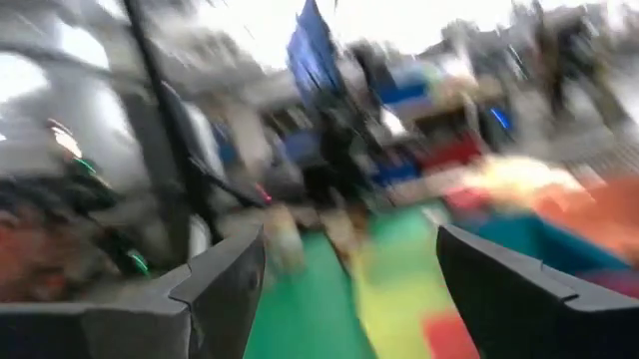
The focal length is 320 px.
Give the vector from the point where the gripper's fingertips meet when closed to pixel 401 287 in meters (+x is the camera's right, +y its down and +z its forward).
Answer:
(0.099, 0.133, 0.352)

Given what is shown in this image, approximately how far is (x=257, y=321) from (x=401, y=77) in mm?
2781

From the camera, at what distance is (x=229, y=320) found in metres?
0.08

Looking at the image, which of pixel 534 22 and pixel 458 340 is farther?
pixel 534 22

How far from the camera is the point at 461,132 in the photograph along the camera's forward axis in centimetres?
298.1

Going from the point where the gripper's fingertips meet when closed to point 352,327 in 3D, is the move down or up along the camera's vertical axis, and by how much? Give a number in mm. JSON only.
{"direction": "down", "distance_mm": 170}

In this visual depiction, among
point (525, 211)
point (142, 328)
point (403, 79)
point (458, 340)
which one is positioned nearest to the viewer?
point (142, 328)

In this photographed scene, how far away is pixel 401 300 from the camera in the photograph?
435mm

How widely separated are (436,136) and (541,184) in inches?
99.38

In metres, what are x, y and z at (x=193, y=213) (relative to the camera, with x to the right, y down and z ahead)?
(-0.354, 0.088, 0.874)

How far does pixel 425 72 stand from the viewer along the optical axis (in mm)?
2930

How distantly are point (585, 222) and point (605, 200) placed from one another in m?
0.04

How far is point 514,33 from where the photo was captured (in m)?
3.09

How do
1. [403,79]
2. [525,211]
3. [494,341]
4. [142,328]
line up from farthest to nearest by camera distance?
1. [403,79]
2. [525,211]
3. [494,341]
4. [142,328]

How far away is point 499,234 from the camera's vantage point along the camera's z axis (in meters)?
0.46

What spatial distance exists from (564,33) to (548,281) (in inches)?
161.47

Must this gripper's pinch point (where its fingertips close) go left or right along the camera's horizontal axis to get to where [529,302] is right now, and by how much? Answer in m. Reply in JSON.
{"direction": "right", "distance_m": 0.032}

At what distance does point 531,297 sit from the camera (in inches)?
2.59

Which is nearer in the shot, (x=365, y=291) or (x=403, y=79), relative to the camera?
(x=365, y=291)

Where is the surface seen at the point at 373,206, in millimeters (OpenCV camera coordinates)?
(122, 63, 807)

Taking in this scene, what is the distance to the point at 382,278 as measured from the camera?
1.604 feet

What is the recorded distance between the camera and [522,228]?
0.45 meters

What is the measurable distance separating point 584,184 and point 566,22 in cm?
364.8

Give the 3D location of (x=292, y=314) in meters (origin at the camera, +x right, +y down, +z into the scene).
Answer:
(-0.048, 0.197, 0.479)

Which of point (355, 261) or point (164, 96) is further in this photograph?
point (164, 96)

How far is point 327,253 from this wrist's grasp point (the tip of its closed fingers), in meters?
0.55

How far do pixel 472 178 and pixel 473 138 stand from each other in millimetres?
2563
